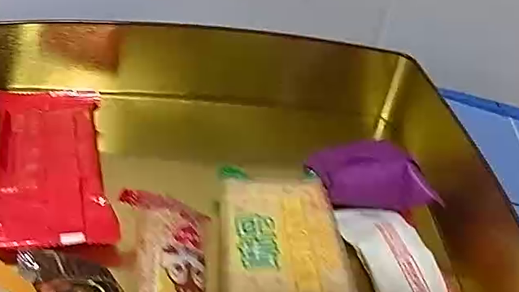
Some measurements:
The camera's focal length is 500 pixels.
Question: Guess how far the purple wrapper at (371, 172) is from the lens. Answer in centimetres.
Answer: The camera is 23.4 cm from the purple wrapper at (371, 172).

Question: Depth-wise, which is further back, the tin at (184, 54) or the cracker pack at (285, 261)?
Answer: The tin, it's more distant.

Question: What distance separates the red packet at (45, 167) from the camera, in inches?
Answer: Roughly 8.7 in.

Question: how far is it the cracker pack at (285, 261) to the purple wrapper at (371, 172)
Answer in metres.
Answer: About 0.072 m.

